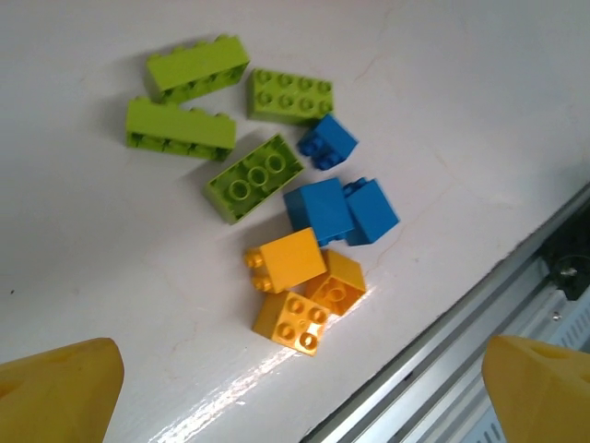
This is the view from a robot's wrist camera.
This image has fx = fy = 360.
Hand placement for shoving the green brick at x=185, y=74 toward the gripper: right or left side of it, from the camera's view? Left
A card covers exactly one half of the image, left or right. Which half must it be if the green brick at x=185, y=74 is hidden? Left
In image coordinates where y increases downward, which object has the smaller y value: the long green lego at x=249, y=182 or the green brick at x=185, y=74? The green brick
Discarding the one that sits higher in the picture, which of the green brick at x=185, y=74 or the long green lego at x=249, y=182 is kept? The long green lego
